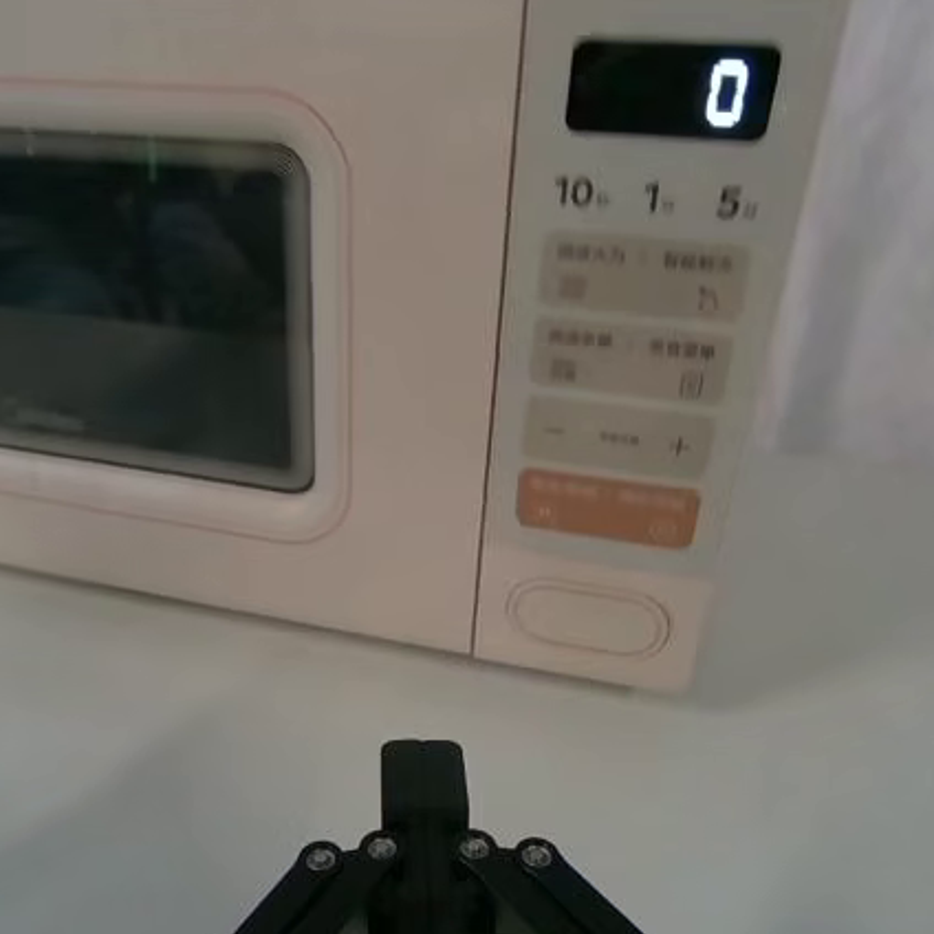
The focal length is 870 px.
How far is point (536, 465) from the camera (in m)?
0.287
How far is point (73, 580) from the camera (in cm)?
39.0
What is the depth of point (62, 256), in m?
0.307
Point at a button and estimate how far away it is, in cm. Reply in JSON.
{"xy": [587, 617], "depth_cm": 31.0}
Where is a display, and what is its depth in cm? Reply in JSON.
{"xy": [631, 84], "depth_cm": 22.8}
